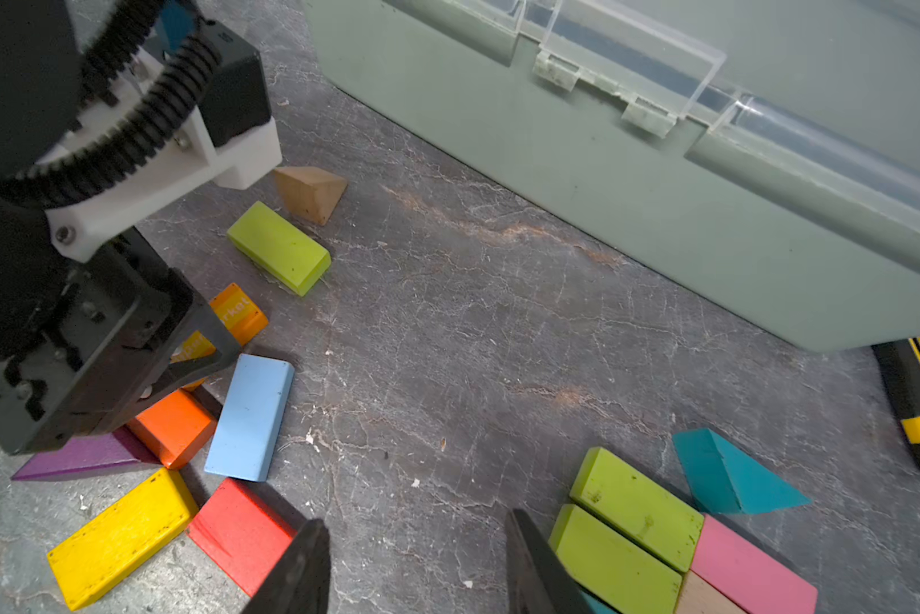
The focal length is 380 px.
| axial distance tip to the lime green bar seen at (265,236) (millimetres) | 178 |
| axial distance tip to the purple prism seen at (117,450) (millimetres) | 77 |
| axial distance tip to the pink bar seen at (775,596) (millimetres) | 55 |
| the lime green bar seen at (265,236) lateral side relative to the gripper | left |
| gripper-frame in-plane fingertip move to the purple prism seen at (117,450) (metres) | 0.144 to the left, then 0.042 down |
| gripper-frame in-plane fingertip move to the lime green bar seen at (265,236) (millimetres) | 96 to the left, then 30 up |
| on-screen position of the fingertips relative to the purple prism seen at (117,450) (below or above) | below |
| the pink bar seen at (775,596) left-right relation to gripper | right |
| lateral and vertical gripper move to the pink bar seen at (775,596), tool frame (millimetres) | 178 to the right, then 107 down |
